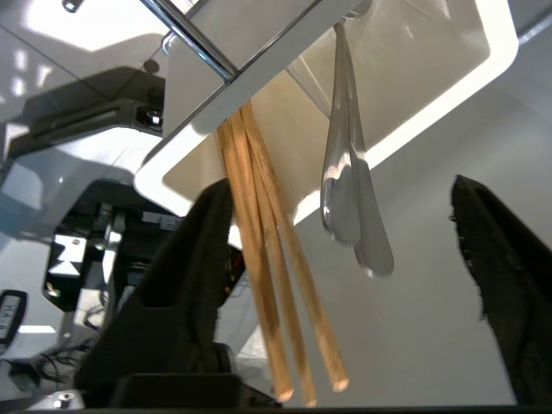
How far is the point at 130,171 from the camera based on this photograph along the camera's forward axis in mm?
564

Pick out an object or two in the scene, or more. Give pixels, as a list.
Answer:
- chopsticks [267,258]
- silver spoon handle [348,202]

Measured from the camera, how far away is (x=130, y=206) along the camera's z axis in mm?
621

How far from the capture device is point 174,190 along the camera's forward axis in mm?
182

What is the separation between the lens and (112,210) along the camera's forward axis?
2.175 feet

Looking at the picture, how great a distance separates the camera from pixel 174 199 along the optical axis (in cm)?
18.4

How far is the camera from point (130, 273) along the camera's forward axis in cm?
73.1

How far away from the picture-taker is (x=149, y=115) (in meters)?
0.560
